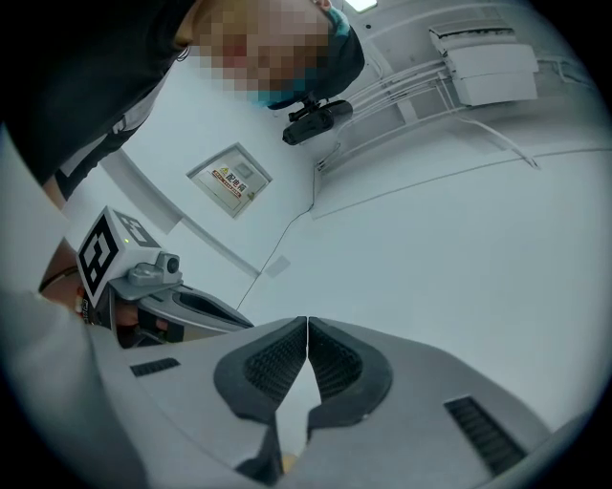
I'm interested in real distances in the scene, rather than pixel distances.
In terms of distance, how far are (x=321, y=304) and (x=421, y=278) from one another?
1.499ft

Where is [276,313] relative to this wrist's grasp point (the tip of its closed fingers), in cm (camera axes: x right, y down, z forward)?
(-18.2, 38.1, 74.1)

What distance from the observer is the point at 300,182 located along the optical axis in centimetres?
154.1

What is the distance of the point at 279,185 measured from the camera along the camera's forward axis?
4.345ft

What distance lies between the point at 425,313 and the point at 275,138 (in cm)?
188.6

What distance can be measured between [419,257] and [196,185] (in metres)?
1.322

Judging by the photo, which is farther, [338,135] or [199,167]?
[338,135]

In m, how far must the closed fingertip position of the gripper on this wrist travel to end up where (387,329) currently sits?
0.484

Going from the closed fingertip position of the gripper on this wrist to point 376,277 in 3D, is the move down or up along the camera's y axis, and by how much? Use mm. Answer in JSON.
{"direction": "down", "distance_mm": 89}

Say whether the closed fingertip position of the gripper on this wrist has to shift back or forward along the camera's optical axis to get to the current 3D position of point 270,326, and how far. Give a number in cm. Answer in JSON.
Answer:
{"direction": "back", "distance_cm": 2.0}

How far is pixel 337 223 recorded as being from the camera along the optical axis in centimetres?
106.7

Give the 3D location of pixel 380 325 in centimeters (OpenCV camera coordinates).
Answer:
(26.2, 28.8, 44.6)

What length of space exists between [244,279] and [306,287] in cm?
50.0

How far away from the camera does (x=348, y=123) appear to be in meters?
1.317

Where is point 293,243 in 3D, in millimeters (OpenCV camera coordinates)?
(-115, -15, 1187)

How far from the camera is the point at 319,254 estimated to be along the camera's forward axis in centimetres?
95.9

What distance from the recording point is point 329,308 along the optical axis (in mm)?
644

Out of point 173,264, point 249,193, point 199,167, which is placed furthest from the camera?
point 249,193

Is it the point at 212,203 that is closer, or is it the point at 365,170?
the point at 212,203

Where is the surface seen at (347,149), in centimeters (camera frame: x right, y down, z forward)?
(50.5, -118.9, 157.0)

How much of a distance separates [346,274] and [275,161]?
1.286 m

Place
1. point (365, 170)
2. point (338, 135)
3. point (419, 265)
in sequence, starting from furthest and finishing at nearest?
1. point (338, 135)
2. point (365, 170)
3. point (419, 265)

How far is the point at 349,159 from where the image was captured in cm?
160.7

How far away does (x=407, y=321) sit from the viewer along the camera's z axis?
38.9 cm

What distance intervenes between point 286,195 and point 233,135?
0.754 metres

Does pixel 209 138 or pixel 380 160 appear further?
pixel 380 160

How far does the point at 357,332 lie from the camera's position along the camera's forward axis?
75 mm
